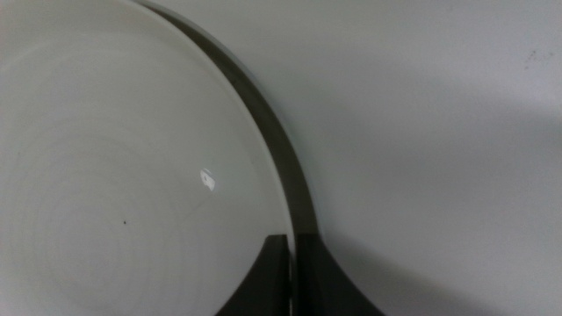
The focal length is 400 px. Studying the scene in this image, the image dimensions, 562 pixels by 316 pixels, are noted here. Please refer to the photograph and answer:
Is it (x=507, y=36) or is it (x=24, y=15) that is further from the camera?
(x=24, y=15)

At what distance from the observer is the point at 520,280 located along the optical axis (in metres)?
0.11

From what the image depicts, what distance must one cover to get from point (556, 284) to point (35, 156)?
19.3cm

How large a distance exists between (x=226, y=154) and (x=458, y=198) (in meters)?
0.08

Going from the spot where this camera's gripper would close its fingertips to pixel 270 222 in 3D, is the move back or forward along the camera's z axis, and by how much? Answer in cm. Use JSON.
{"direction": "forward", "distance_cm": 2.3}

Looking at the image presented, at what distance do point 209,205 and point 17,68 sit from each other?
0.338 feet

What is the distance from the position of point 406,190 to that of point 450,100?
0.094 ft

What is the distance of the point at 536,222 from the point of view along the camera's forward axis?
0.361ft

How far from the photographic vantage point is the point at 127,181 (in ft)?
0.53

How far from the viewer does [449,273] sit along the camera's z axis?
11.7 cm

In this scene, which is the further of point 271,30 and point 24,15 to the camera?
point 24,15

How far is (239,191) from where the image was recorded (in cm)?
14.7

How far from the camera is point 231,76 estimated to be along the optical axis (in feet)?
0.49

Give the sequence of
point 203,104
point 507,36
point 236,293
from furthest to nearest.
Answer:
point 203,104, point 507,36, point 236,293

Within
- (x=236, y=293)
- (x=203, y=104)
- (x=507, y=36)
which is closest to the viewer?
(x=236, y=293)

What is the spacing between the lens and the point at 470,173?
11.4cm

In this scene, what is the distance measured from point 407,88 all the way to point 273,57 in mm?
43

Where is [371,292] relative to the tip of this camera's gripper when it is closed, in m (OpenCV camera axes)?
(0.023, 0.009, 0.006)

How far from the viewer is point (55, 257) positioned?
0.17 m

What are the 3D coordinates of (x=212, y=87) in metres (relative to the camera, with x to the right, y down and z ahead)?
(-0.023, -0.027, 0.149)

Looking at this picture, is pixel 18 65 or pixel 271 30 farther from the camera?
pixel 18 65

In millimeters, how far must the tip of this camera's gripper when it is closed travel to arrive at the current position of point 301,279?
19

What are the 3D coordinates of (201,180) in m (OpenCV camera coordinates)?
(-0.028, 0.008, 0.152)

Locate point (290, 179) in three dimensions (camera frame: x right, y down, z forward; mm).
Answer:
(5, 7, 136)

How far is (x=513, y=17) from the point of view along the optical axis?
0.11m

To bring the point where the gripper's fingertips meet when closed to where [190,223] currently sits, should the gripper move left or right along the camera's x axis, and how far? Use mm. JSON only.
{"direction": "left", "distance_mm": 40}

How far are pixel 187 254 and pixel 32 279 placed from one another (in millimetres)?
68
